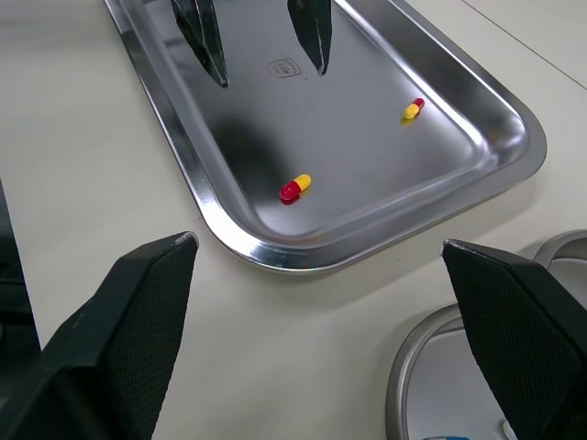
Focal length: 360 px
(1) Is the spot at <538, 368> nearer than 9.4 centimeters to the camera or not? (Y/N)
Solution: Y
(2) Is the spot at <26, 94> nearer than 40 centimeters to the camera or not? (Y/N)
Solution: Y
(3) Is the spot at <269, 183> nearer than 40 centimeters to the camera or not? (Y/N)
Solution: Y
